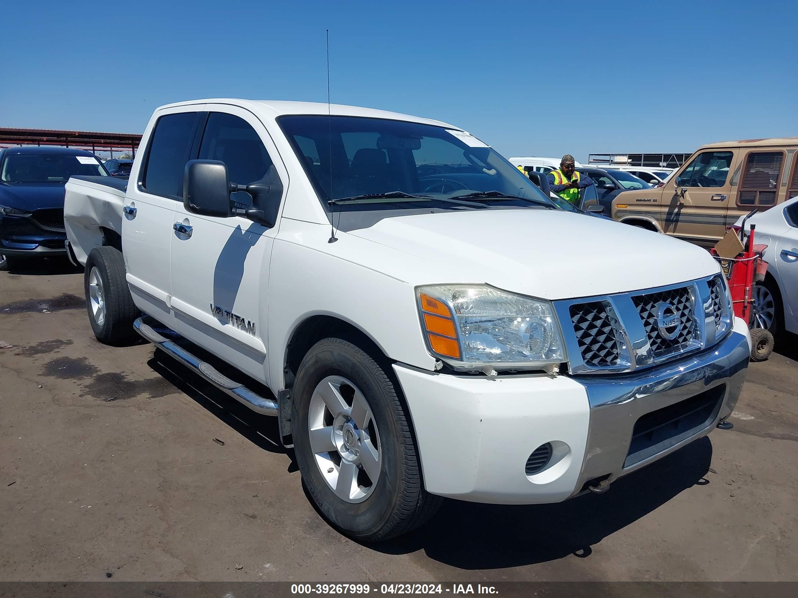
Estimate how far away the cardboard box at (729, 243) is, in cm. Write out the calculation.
Opposite edges: (717, 253), (739, 236)
Physical size ≈ 23.6 cm
Apparent size = √((739 - 717)² + (253 - 236)²) = 28 px
Focal length ≈ 630 px
Depth = focal length · physical size / apparent size = 630 · 23.6 / 28 = 531.0 cm
